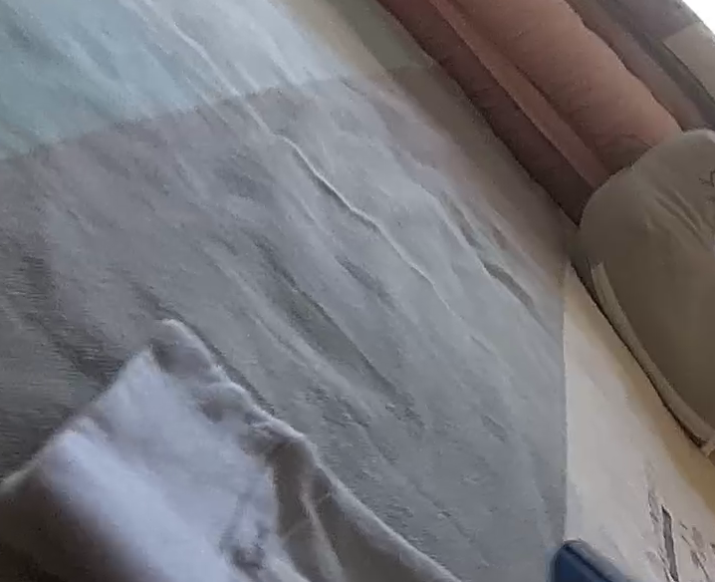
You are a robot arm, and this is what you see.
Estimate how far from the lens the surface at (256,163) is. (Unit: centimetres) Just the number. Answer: 31.0
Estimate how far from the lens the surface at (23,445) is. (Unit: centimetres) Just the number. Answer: 14.1
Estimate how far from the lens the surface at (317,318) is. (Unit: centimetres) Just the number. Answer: 26.2
